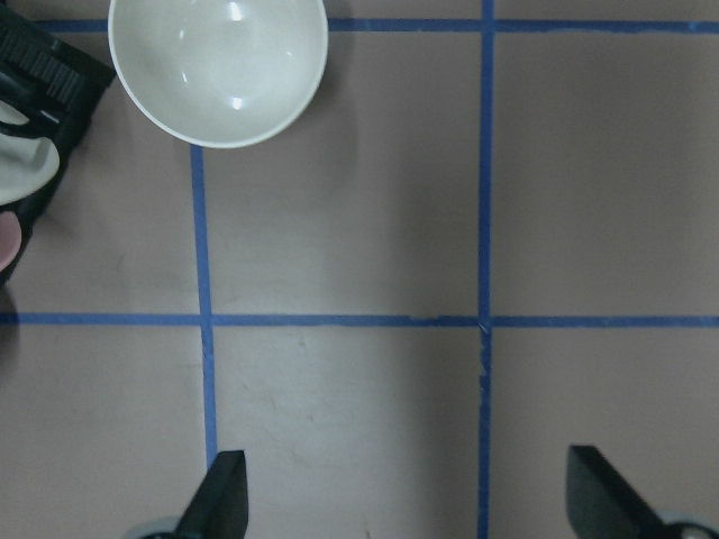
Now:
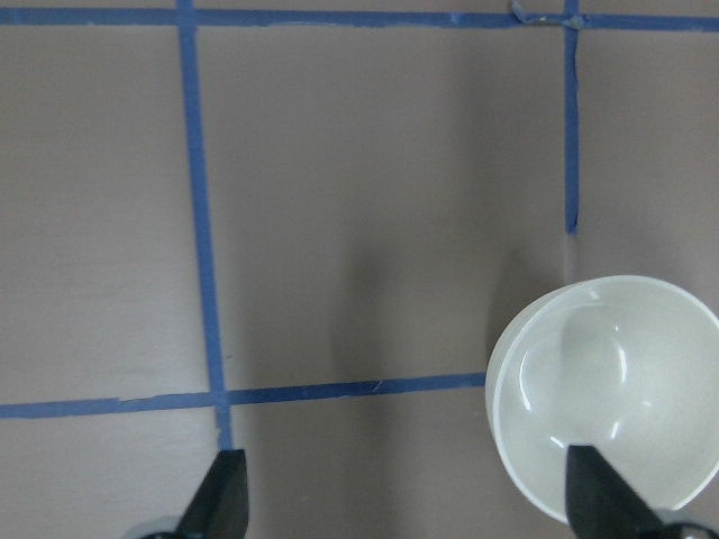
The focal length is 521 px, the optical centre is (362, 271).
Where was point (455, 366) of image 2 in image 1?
[670, 307]
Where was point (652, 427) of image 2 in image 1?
out of view
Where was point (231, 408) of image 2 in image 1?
[492, 329]
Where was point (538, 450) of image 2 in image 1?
out of view
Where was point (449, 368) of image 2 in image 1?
[665, 308]
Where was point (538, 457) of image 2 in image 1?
out of view
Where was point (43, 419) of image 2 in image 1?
[356, 327]
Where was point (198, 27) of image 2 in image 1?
[496, 33]
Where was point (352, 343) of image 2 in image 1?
[590, 283]
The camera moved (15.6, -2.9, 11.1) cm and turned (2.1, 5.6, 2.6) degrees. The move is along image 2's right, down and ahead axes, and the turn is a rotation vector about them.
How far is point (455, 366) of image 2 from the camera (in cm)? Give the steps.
Same point in image 1: (670, 307)
Lens distortion: small
With the camera's turn undone = (670, 307) rotated by (-2.1, -5.6, -2.6) degrees = (607, 312)
Shift in x = 607 - 455 = 152 px
Pixels from centre = 607 - 362 = 245 px
Depth = (focal length * move right - pixels from centre * move ahead) / shift = (521 * 15.6 - 245 * 11.1) / 152 = (8127.6 - 2719.5) / 152 = 5408.1 / 152 = 35.6 cm
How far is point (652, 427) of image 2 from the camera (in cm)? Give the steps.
Same point in image 1: out of view, so can't triangulate
Estimated depth ≈ 35.0 cm
